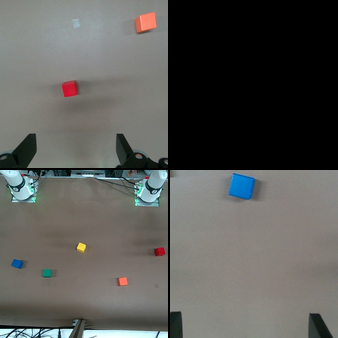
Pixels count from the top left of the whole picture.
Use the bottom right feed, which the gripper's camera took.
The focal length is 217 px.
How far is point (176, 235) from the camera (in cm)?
57.5
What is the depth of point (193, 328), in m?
0.643
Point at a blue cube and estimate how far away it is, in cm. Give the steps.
Pixel: (241, 186)
Opposite edges: (229, 183), (253, 189)
Size in pixels = √((253 − 229)² + (189 − 183)²) = 25 px
Actual size ≈ 5.5 cm
Depth = focal length × actual size ÷ size in pixels = 217 × 5.5 ÷ 25 = 47.7 cm
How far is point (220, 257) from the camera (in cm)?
58.4
